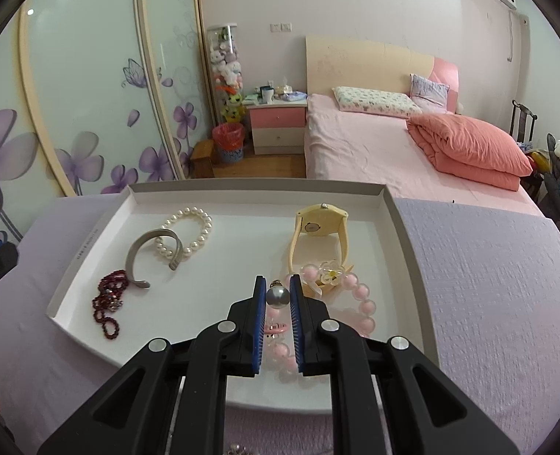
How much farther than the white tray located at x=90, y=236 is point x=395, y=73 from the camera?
By about 1.243 m.
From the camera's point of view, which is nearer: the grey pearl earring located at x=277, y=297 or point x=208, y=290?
That would be the grey pearl earring located at x=277, y=297.
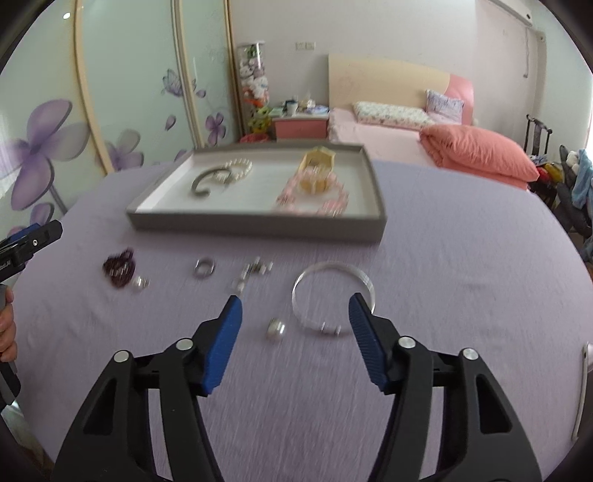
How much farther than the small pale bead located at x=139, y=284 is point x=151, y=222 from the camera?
By about 0.054 m.
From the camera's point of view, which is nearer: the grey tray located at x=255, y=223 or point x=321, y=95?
That would be the grey tray located at x=255, y=223.
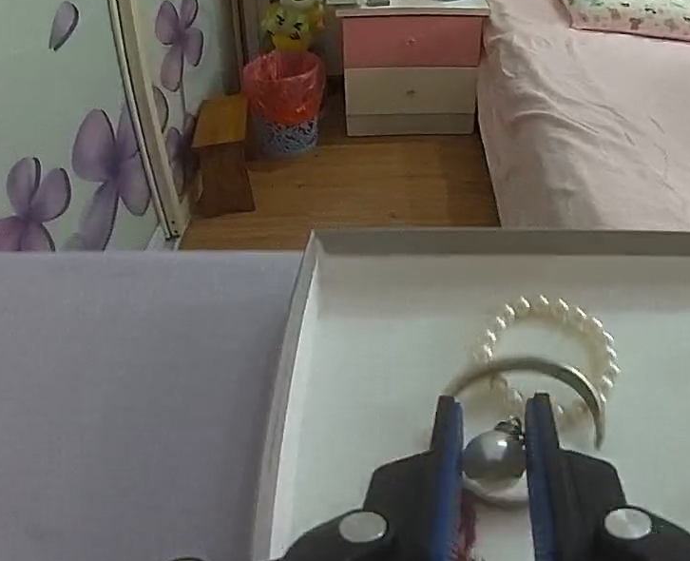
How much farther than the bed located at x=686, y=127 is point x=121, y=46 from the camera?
By about 0.210 m.
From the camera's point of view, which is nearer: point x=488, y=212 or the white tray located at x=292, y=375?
That would be the white tray located at x=292, y=375.
